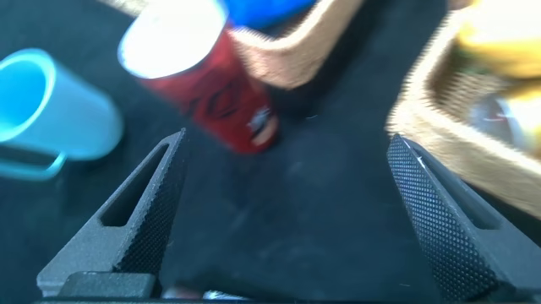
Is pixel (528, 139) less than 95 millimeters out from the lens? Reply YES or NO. NO
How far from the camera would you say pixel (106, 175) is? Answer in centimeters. 30.0 centimeters
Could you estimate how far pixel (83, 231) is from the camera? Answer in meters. 0.076 meters
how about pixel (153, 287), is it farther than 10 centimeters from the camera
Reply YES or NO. NO
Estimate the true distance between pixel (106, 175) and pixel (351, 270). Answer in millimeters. 268 millimeters
